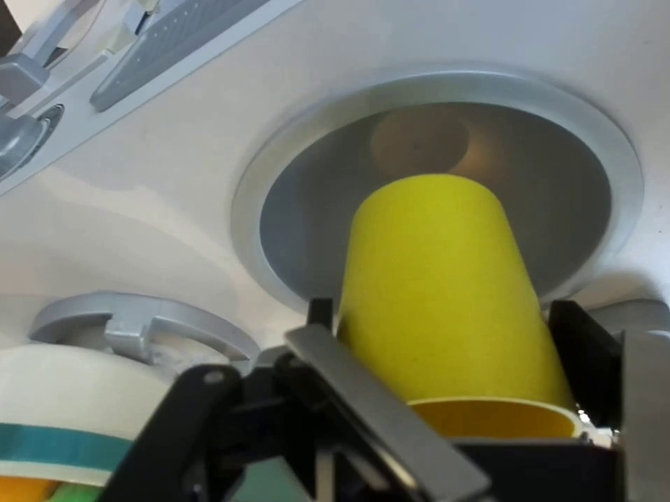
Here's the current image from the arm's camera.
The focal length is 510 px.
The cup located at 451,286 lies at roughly 14 cm from the camera.
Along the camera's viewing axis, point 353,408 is 9 cm out.
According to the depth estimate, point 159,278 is 24 cm from the camera.
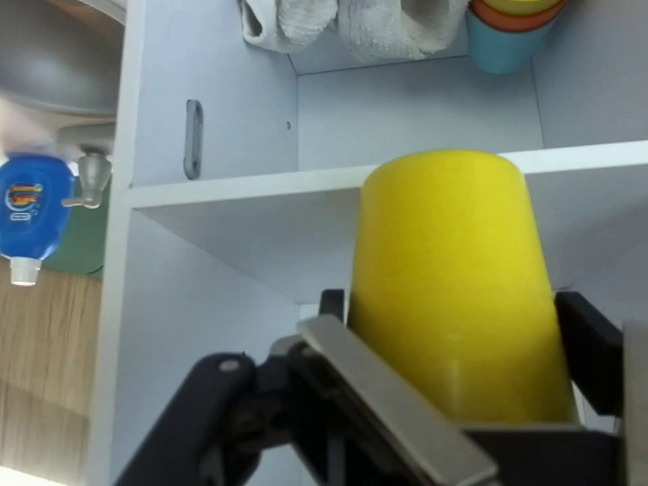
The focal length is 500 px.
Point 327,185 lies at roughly 20 cm from the camera.
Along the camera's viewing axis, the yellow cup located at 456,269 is 14 cm out.
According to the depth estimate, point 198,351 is 25 cm from the camera.
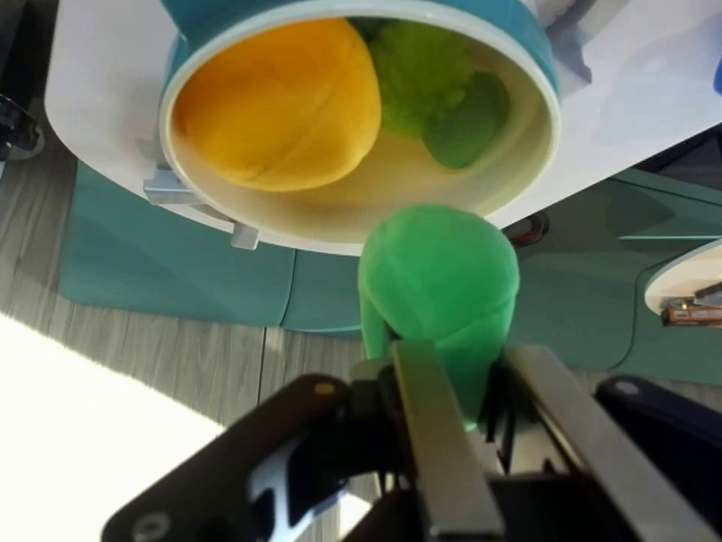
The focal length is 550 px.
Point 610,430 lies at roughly 10 cm from the camera.
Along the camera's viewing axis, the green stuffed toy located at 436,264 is 14 cm out.
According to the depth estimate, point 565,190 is 35 cm from the camera.
